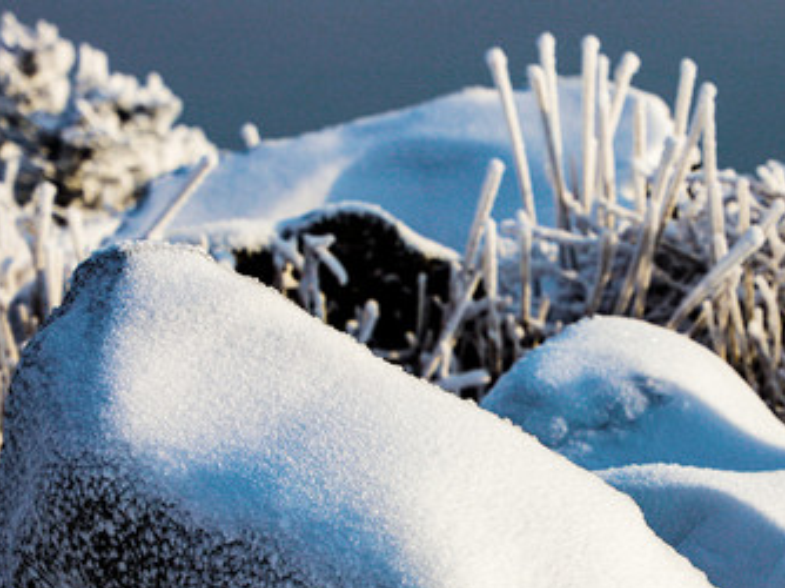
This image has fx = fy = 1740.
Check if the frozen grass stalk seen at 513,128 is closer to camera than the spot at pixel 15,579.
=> no
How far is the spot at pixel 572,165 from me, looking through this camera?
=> 294 cm
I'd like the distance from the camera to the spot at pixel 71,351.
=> 150 cm
